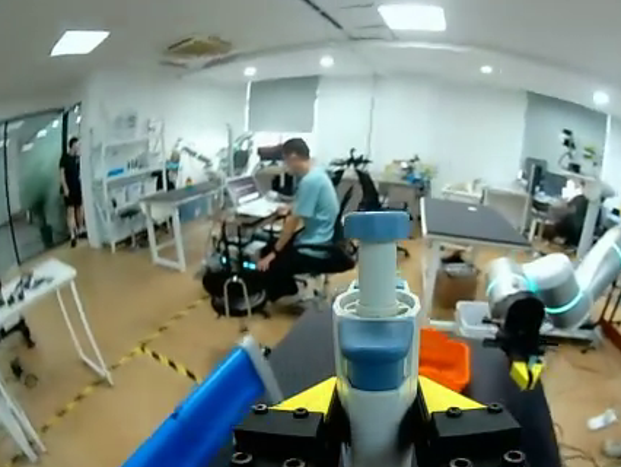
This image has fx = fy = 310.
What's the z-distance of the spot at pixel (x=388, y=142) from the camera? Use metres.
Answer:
about 5.05 m
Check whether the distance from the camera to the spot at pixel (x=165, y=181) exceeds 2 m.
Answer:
yes
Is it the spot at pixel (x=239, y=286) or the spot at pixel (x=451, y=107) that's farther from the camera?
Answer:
the spot at pixel (x=451, y=107)
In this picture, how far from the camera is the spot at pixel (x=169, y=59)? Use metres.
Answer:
about 3.63 m
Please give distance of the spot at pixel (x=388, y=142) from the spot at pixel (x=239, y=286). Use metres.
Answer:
about 4.39 m
